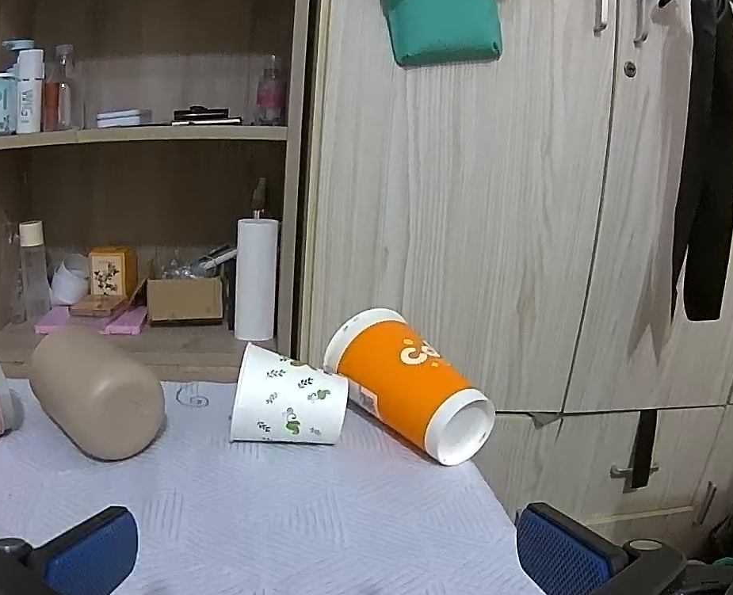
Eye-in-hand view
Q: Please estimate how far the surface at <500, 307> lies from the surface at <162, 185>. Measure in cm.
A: 60.2
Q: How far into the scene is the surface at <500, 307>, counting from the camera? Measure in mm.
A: 766
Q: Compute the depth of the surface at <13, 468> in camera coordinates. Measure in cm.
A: 34.7
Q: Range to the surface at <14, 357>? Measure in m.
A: 0.739
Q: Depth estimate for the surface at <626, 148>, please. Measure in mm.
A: 733
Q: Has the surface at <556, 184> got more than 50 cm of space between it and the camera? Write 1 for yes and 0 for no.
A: 1
